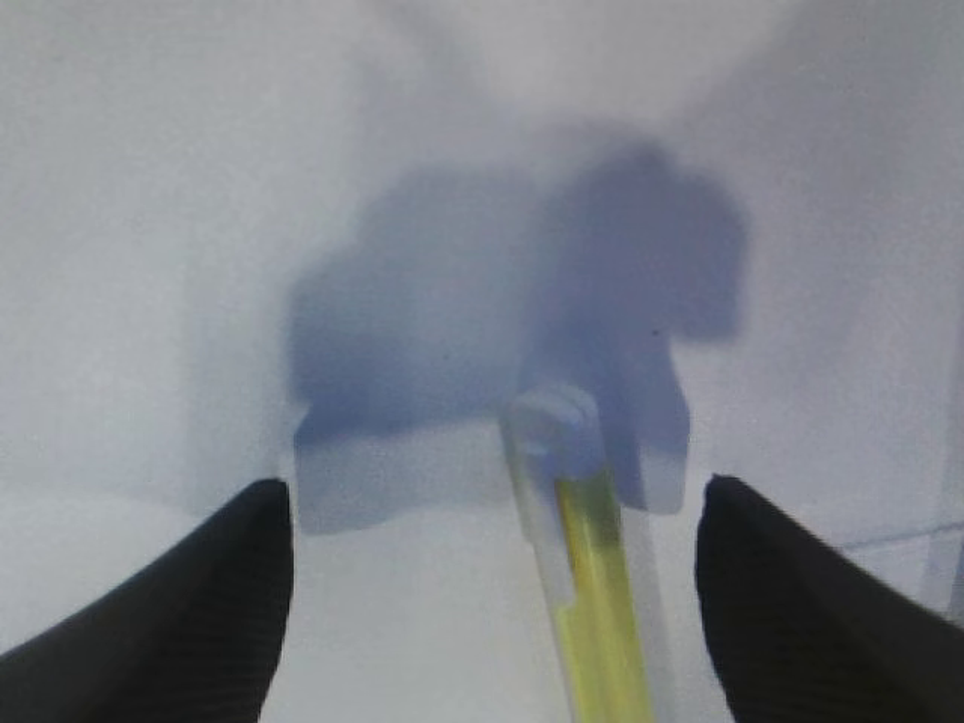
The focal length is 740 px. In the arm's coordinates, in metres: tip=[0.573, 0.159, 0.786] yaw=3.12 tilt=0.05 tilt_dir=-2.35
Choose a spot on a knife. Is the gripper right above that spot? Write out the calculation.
Knife: pixel (591, 589)
Going straight down, the gripper lands at: (493, 499)
Gap right in the picture ≈ 0.016 m
Gap up in the picture ≈ -0.011 m
Picture right, in the arm's axes = (cos(yaw), sin(yaw)) = (cos(3.12), sin(3.12)) = (-1.000, 0.022)
Picture up, in the arm's axes = (-sin(yaw), cos(yaw)) = (-0.022, -1.000)
Move = gap right × picture right + gap up × picture up = 0.016 × (-1.000, 0.022) + (-0.011) × (-0.022, -1.000) = (-0.016, 0.011) m
Goal = tip + move = (0.573, 0.159) + (-0.016, 0.011) = (0.557, 0.170) m
Distance to move = √((-0.016)² + 0.011²) = 0.019 m
Lined up (within 0.02 m)? 0.019 < 0.02, so yes
